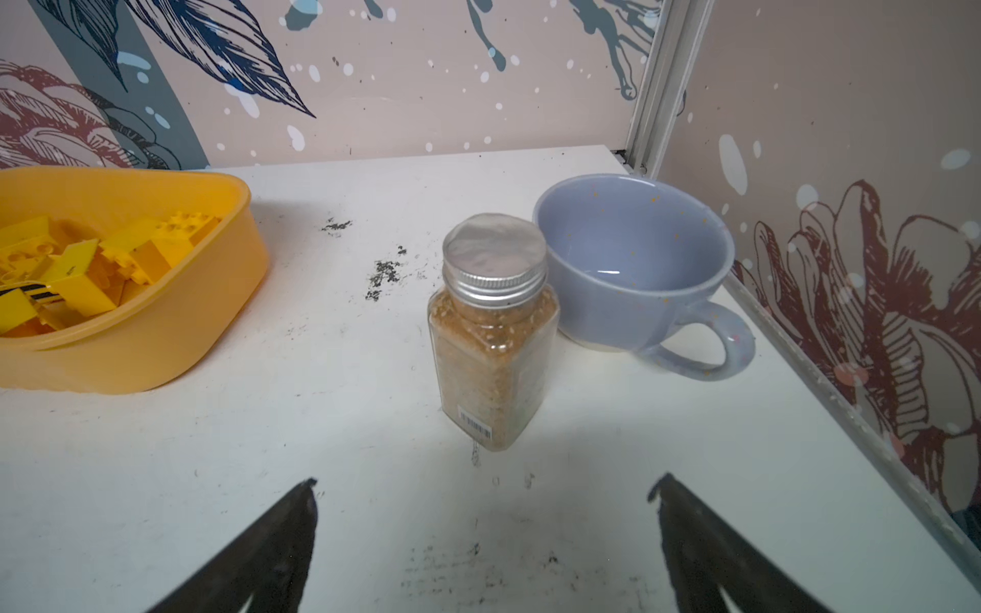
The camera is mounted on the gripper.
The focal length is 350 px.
Camera view: the blue-grey cup at (626, 254) left or right of the gripper?
a. right
b. left
Answer:
a. right
I need the approach-axis distance from the fingertips to the blue-grey cup at (626, 254).
a. 19.5 cm
b. 9.4 cm
Answer:
a. 19.5 cm
How much more forward travel do the fingers need to be level with the spice jar at (491, 345)?
a. 5.3 cm
b. 1.1 cm
c. 2.5 cm
d. 0.5 cm
Answer:
a. 5.3 cm
How far to the left or right of where the gripper is pointing is the spice jar at (491, 345), in cm?
Answer:
0.2 cm right
For alignment with the spice jar at (491, 345), how much vertical motion in the tool frame does the gripper need, in cm?
Answer:
1.1 cm up
